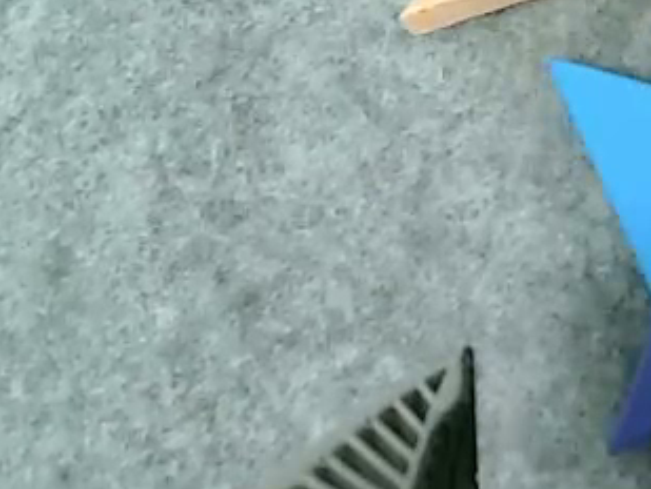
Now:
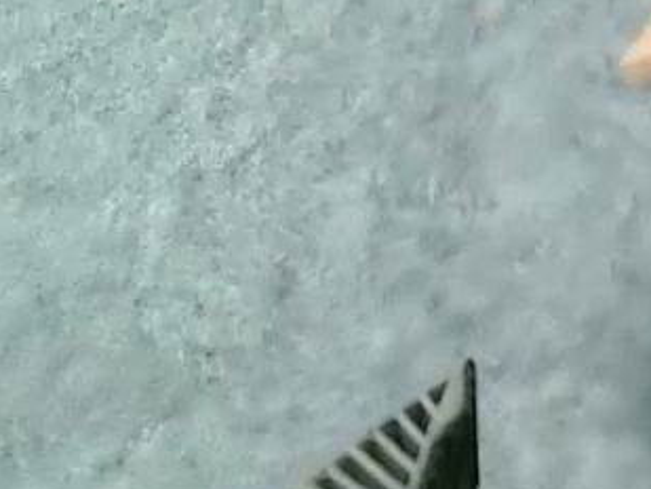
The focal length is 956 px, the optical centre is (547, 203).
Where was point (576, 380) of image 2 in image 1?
[371, 351]
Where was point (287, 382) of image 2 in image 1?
[67, 368]
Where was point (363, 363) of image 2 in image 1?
[147, 343]
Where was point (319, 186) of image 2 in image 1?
[94, 156]
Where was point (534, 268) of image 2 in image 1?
[323, 234]
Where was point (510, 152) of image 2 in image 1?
[295, 113]
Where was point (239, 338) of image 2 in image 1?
[12, 324]
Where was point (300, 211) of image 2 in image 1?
[73, 184]
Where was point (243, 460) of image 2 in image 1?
[24, 453]
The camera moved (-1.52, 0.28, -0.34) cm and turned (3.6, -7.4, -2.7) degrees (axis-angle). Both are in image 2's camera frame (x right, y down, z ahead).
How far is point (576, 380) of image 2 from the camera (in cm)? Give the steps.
Same point in image 1: (371, 351)
Lens distortion: small
Without the rotation = (371, 351) rotated by (-3.6, 7.4, 2.7) degrees = (487, 405)
Shift in x = 487 - 576 = -89 px
Pixels from centre = 487 - 547 = -60 px
Depth = (focal length * move right - pixels from centre * move ahead) / shift = (956 * (-1.52) - (-60) * (-0.34)) / (-89) = (-1453.12 - 20.4) / (-89) = -1473.52 / (-89) = 16.6 cm
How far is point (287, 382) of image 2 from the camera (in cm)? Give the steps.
Same point in image 1: (67, 368)
Lens distortion: small
Without the rotation = (67, 368) rotated by (-3.6, 7.4, 2.7) degrees = (200, 401)
Shift in x = 200 - 287 = -87 px
Pixels from centre = 200 - 547 = -347 px
Depth = (focal length * move right - pixels from centre * move ahead) / shift = (956 * (-1.52) - (-347) * (-0.34)) / (-87) = (-1453.12 - 117.98) / (-87) = -1571.1 / (-87) = 18.1 cm
